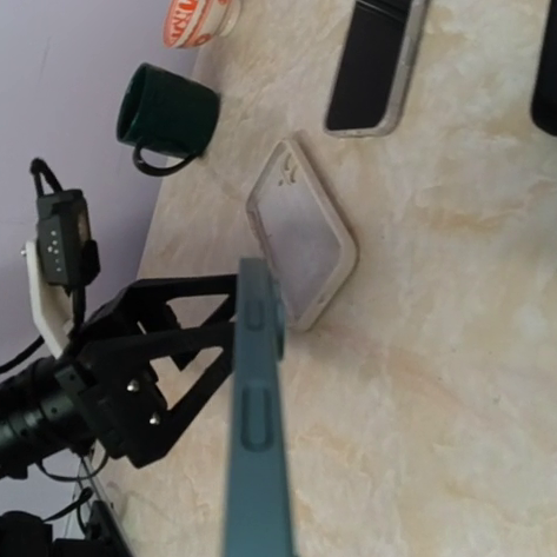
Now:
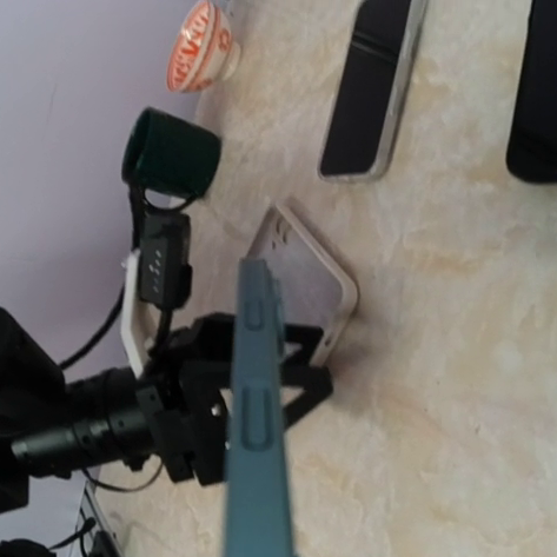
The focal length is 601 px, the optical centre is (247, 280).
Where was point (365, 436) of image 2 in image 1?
[374, 405]
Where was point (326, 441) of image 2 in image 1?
[332, 410]
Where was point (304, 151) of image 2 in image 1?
[308, 106]
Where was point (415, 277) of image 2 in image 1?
[428, 237]
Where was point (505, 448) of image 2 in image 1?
[528, 420]
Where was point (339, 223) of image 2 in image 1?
[346, 180]
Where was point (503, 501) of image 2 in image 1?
[524, 477]
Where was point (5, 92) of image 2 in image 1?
out of view
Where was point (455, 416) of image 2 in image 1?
[472, 385]
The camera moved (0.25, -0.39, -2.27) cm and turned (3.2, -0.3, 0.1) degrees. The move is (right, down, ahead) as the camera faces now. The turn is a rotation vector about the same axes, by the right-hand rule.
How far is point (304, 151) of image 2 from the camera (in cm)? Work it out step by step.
Same point in image 1: (308, 106)
Lens distortion: small
Corrected for the turn = (308, 106) rotated by (-3.2, 0.3, -0.1) degrees = (310, 142)
Disparity in y = 142 - 151 = -9 px, too small to triangulate
Depth by eye ≈ 48.9 cm
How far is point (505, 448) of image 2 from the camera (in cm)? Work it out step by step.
Same point in image 1: (528, 420)
Lens distortion: too large to triangulate
Depth by eye ≈ 25.7 cm
